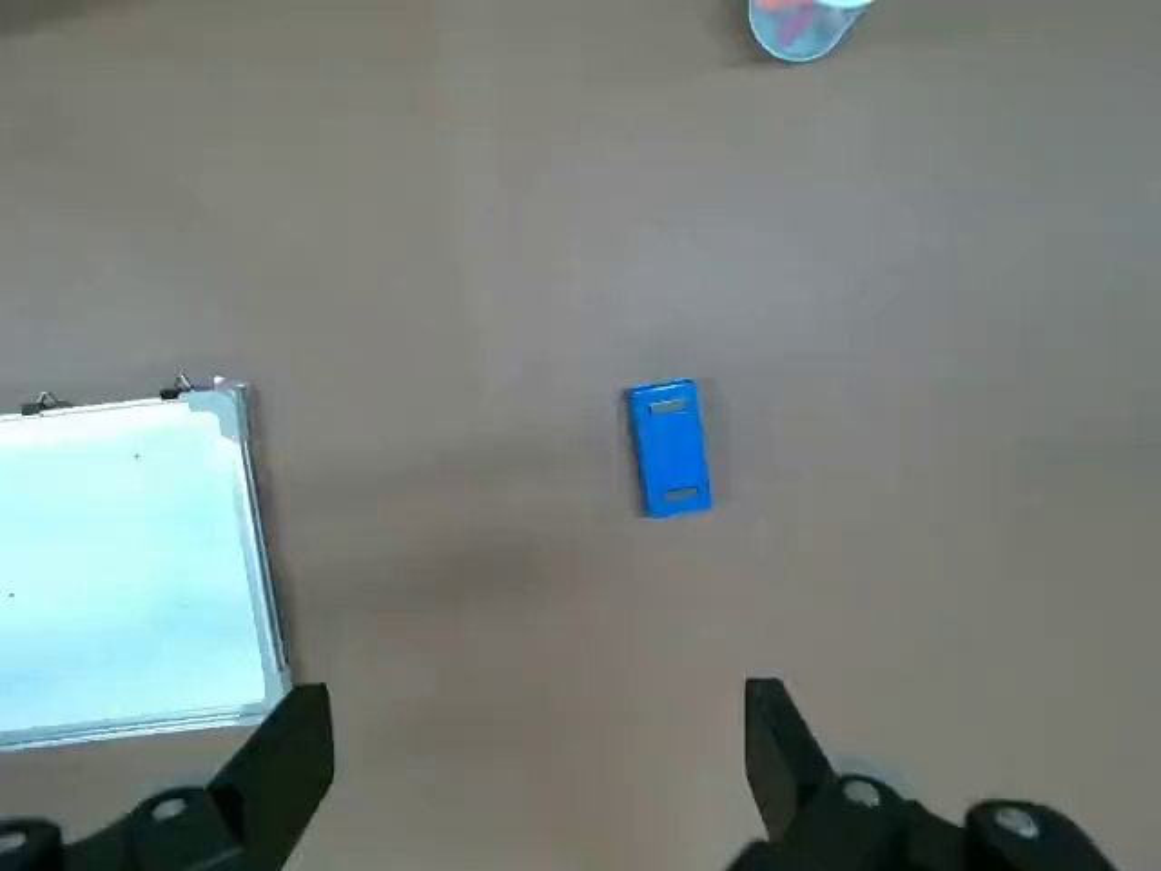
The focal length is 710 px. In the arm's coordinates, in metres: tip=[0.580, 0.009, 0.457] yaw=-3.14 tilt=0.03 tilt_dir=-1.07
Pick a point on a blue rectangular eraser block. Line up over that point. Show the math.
Blue rectangular eraser block: at (663, 409)
Where the gripper would land: (581, 453)
Offset right in the image ~ 0.066 m
Offset up in the image ~ 0.040 m
Image right, in the arm's axes = (cos(yaw), sin(yaw)) = (cos(-3.14), sin(-3.14)) = (-1.000, -0.002)
Image up, in the arm's axes = (-sin(yaw), cos(yaw)) = (0.002, -1.000)
Move = offset right * image right + offset up * image up = 0.066 * (-1.000, -0.002) + 0.040 * (0.002, -1.000) = (-0.066, -0.040) m
Goal = tip + move = (0.580, 0.009) + (-0.066, -0.040) = (0.514, -0.031) m
Distance to move = sqrt((-0.066)**2 + (-0.040)**2) = 0.077 m
Already lined up (within 0.02 m)? 0.077 >= 0.02, so no
